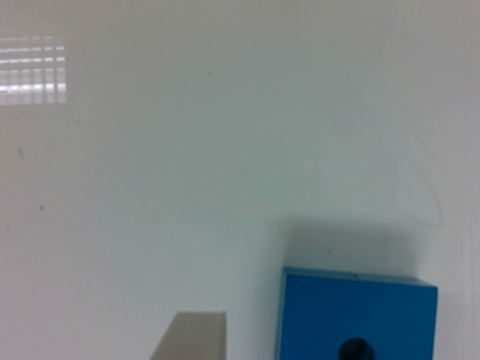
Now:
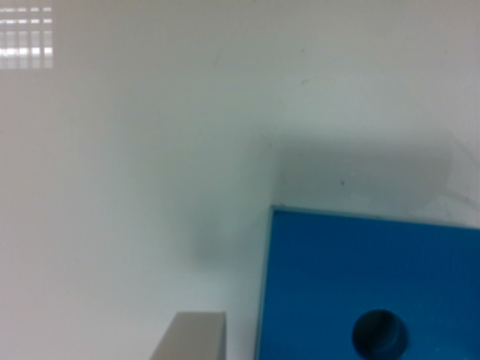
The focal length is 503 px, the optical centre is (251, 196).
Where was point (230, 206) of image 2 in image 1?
[255, 266]
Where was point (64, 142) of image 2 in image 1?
[144, 224]
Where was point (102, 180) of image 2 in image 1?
[169, 249]
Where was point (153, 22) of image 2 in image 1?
[204, 144]
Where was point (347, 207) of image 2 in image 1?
[334, 266]
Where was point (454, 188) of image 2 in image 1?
[406, 253]
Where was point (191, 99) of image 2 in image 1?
[229, 194]
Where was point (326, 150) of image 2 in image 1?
[319, 227]
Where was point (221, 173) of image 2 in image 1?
[249, 243]
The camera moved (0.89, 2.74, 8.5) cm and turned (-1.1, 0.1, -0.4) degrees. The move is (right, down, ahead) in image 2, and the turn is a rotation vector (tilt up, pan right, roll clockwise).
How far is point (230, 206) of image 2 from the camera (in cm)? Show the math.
Match in image 1: (255, 266)
Lens distortion: small
Corrected for the turn = (255, 266) rotated by (1.1, -0.1, 0.4) degrees = (254, 256)
Shift in y = 256 − 206 = 50 px
Pixels from centre = 256 − 196 = 60 px
Depth = (focal length × move down − pixels from centre × move ahead) / shift = (503 × 2.74 − 60 × 8.5) / 50 = (1378.22 − 510) / 50 = 868.22 / 50 = 17.4 cm
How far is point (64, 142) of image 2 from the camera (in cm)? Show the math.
Match in image 1: (144, 224)
Lens distortion: small
Corrected for the turn = (144, 224) rotated by (1.1, -0.1, 0.4) degrees = (143, 214)
Shift in x = 143 − 64 = 79 px
Pixels from centre = 143 − 251 = -108 px
Depth = (focal length × move right − pixels from centre × move ahead) / shift = (503 × 0.89 − (-108) × 8.5) / 79 = (447.67 − (-918)) / 79 = 1365.67 / 79 = 17.3 cm
